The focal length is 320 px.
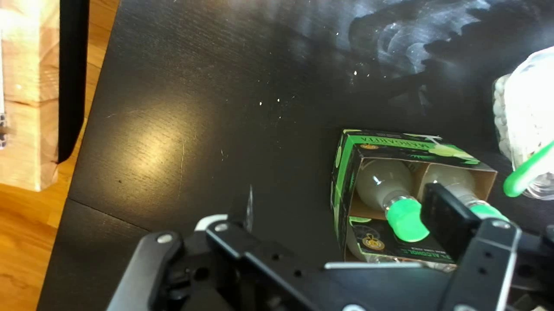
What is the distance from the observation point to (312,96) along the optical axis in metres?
0.355

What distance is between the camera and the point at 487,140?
36.3 cm

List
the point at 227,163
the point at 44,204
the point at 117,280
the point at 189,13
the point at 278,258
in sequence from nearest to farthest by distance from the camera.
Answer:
the point at 278,258
the point at 189,13
the point at 227,163
the point at 117,280
the point at 44,204

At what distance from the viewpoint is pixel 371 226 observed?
26.0cm

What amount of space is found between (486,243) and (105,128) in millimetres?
396

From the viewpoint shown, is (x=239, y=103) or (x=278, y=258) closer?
(x=278, y=258)

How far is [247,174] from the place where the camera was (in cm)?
39.1

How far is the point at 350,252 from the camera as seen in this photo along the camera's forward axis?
0.302 meters

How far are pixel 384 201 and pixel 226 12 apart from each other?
0.804 ft

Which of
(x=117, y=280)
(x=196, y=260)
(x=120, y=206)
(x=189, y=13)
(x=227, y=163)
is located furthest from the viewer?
(x=117, y=280)

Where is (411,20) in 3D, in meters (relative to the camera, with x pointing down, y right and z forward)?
(-0.140, 0.135, 0.325)

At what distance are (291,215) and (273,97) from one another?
15.3cm

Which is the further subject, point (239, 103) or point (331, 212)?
point (331, 212)

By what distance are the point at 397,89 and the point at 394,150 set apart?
0.105m

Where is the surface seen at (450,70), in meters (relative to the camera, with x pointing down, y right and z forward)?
(-0.094, 0.182, 0.339)

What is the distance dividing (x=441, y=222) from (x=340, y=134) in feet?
0.763

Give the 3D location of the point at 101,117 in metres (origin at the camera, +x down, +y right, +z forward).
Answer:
(-0.048, -0.209, 0.375)

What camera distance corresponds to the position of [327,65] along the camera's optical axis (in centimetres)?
34.3

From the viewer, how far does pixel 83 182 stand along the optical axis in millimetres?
406

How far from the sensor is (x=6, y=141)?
383mm

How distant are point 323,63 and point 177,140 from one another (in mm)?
191

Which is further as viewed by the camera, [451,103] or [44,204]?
[44,204]

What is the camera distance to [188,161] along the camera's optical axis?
0.389 metres
